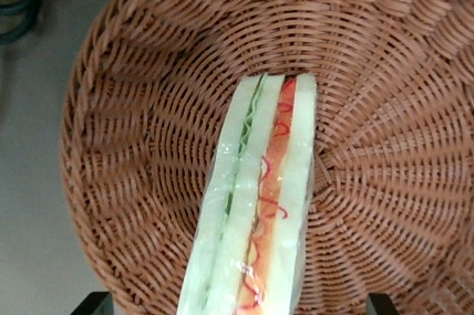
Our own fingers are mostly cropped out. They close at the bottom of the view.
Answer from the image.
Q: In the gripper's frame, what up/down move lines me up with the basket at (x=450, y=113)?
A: 6.5 cm up
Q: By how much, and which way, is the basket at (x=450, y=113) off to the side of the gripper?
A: 11.9 cm to the right
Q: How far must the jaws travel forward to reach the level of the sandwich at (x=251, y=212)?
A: 5.3 cm
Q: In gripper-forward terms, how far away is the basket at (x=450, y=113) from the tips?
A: 10.9 cm
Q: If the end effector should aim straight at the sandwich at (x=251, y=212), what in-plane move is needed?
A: 0.1 cm to the right, then 1.9 cm up
